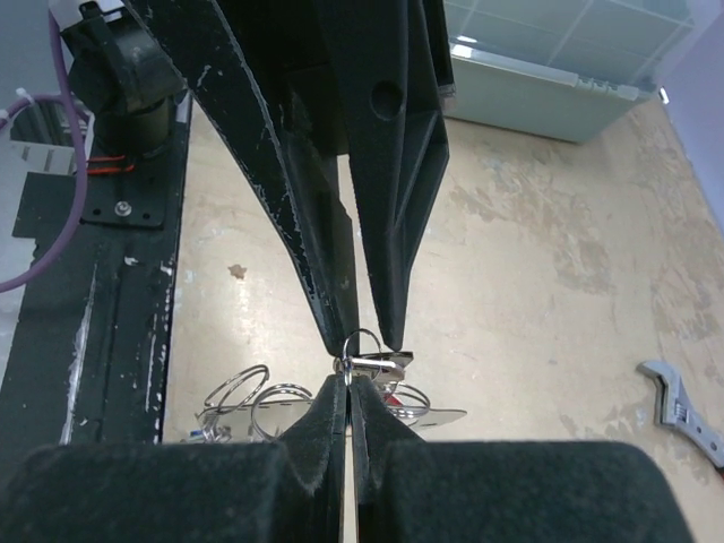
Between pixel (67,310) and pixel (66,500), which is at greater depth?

pixel (67,310)

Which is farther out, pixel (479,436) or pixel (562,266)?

pixel (562,266)

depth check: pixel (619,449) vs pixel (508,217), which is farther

pixel (508,217)

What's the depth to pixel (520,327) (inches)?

20.1

